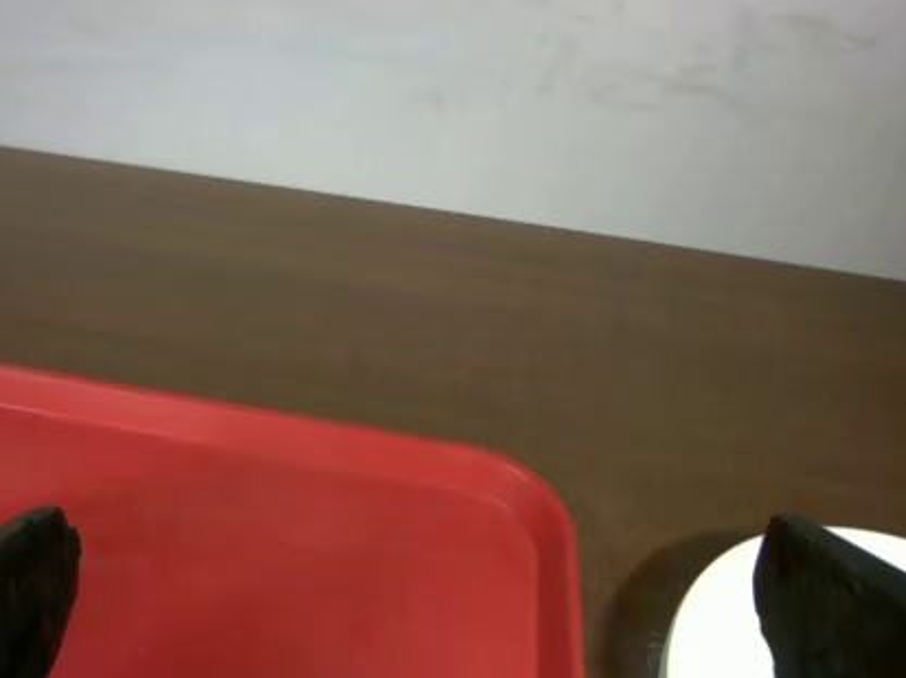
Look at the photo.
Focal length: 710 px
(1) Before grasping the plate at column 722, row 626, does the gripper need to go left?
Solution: Nope.
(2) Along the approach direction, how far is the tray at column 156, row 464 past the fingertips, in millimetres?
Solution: 193 mm.
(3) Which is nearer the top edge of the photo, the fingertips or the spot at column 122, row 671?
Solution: The fingertips.
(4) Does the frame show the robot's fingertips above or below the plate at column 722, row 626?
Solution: Above.
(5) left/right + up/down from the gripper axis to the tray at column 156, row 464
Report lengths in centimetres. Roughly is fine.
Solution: Left by 12 cm and down by 14 cm.
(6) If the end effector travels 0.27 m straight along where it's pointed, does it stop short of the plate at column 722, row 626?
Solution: Nope.
